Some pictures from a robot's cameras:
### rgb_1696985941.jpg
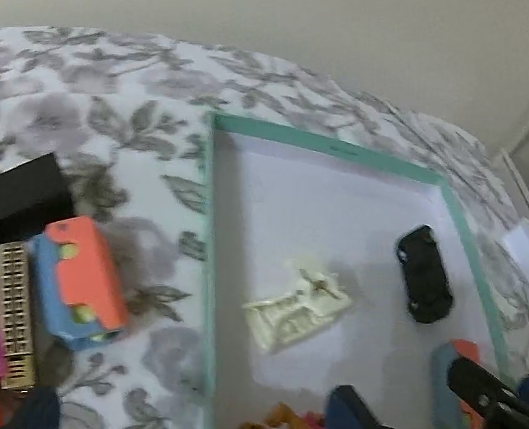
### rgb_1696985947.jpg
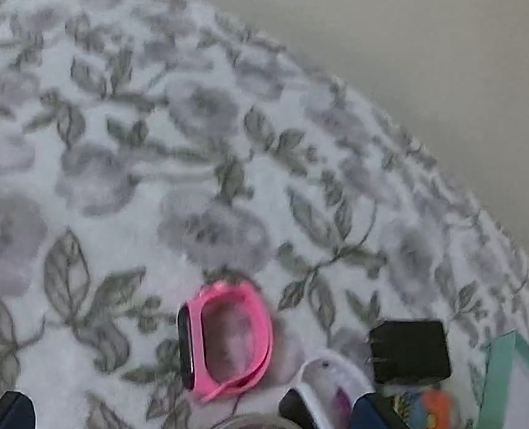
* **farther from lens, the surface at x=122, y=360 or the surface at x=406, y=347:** the surface at x=406, y=347
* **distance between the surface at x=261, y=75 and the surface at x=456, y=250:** 10.0 inches
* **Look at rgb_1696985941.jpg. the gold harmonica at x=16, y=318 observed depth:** 5.8 inches
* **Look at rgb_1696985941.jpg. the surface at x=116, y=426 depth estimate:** 5.8 inches
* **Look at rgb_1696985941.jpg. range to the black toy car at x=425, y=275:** 10.0 inches
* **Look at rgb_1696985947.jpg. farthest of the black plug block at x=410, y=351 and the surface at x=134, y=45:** the surface at x=134, y=45
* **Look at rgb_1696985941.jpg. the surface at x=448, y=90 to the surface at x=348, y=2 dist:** 7.9 inches
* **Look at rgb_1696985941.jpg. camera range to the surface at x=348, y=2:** 15.8 inches
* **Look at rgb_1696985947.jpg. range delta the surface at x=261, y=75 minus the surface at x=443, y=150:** -2.8 inches
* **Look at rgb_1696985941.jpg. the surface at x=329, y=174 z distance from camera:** 12.4 inches
